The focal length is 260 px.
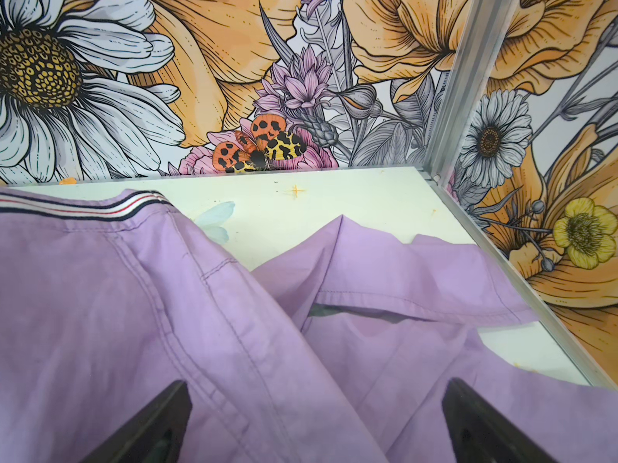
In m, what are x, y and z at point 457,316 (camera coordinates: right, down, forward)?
(0.132, 0.070, 0.223)

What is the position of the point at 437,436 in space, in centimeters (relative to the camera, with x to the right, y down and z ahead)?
(8.1, 12.0, 15.6)

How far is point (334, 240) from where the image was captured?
0.806 ft

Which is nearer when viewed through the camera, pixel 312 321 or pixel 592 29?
pixel 312 321

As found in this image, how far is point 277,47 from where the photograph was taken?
0.354 metres

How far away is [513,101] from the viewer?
32.9 cm

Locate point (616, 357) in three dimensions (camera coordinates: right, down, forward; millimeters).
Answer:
(288, 109, 230)

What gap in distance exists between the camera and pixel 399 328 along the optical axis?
0.178 m

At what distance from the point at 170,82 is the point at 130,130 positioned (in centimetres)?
9.4

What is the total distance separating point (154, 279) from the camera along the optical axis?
167mm

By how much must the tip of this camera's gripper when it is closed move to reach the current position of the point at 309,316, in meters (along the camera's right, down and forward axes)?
(-0.003, 0.011, 0.117)

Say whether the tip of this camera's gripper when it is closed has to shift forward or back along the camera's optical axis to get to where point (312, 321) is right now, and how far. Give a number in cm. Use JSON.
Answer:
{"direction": "forward", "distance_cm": 11.0}

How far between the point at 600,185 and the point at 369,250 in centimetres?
22.6

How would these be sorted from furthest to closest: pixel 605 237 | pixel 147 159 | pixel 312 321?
pixel 147 159, pixel 605 237, pixel 312 321

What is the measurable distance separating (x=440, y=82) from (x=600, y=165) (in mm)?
241

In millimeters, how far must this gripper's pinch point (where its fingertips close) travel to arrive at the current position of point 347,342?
90

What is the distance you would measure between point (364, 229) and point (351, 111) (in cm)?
24.0

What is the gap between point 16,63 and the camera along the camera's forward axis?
0.334 m

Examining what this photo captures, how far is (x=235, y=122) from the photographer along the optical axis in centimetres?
40.7

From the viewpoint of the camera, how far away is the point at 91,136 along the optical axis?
1.293ft

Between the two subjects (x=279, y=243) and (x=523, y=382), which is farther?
(x=279, y=243)

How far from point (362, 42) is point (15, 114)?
47.7 centimetres

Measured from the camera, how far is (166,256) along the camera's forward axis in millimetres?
168

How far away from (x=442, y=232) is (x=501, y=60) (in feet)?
0.759

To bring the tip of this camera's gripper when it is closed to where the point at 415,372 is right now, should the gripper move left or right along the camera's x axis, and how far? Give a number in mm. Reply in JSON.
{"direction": "right", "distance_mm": 66}

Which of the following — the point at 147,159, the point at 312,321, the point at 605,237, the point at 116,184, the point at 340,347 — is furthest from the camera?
the point at 147,159

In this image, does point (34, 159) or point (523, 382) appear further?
point (34, 159)
